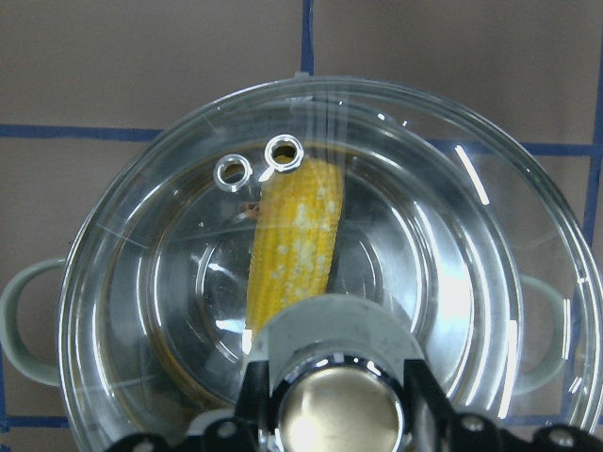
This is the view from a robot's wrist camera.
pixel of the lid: 463,245
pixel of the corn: 296,245
